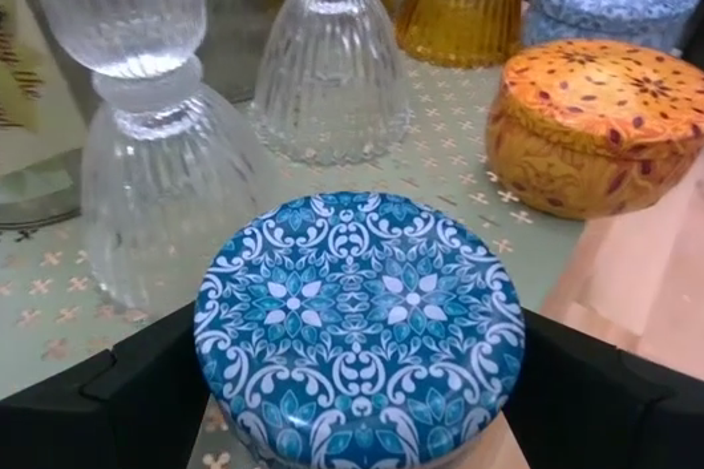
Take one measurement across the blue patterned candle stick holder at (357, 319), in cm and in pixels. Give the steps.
Physical span ≈ 5.8 cm
Edges: (194, 335), (524, 335)
Apparent span = 524 - 194 = 330 px
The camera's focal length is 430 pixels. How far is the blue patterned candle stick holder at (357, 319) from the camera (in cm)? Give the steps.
Depth = focal length * physical span / apparent span = 430 * 5.8 / 330 = 7.6 cm
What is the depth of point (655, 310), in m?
0.306
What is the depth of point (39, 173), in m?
0.130
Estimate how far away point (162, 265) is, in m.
0.114
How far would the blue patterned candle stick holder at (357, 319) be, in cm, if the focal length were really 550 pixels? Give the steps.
Depth = focal length * physical span / apparent span = 550 * 5.8 / 330 = 9.7 cm
